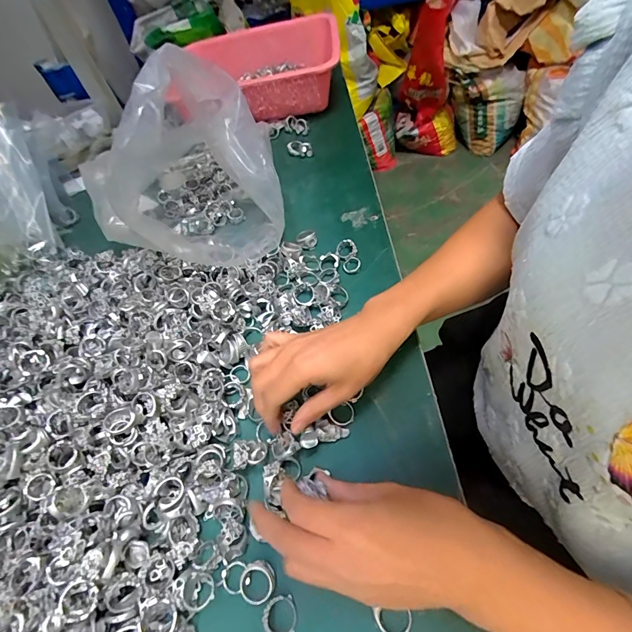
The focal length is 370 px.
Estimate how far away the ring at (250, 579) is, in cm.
26.8
